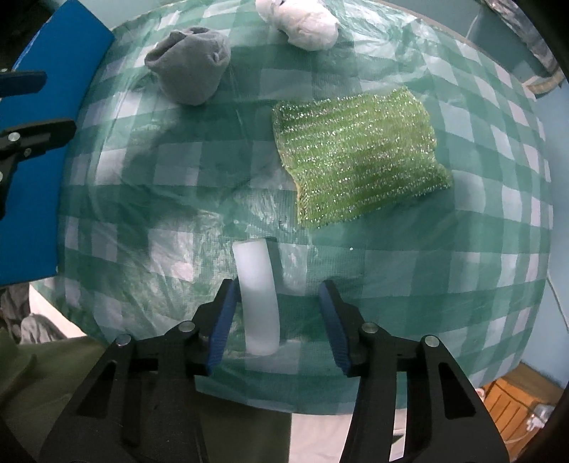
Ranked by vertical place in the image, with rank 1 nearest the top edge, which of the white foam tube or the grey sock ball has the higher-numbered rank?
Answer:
the white foam tube
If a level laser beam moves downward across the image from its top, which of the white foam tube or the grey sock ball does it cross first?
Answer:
the grey sock ball
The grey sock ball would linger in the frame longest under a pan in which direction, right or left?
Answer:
left
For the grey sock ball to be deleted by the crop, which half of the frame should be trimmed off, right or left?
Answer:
left
